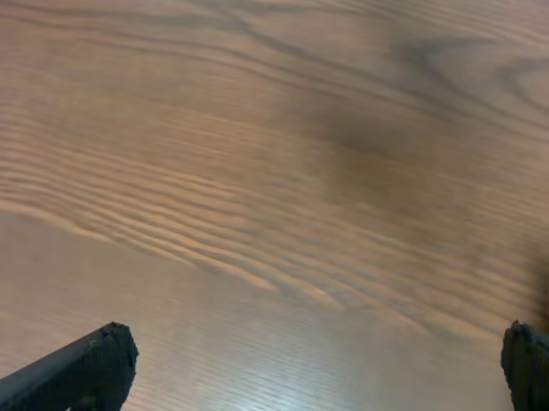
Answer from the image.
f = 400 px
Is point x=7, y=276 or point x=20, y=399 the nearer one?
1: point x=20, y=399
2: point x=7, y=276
1: point x=20, y=399

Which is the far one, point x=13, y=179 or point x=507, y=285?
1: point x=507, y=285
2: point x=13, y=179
2: point x=13, y=179

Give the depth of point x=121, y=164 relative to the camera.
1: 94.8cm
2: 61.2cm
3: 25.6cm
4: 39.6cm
4: 39.6cm

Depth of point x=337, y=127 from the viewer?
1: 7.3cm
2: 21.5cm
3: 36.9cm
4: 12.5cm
3: 36.9cm

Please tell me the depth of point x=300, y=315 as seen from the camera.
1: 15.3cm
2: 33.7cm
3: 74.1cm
2: 33.7cm

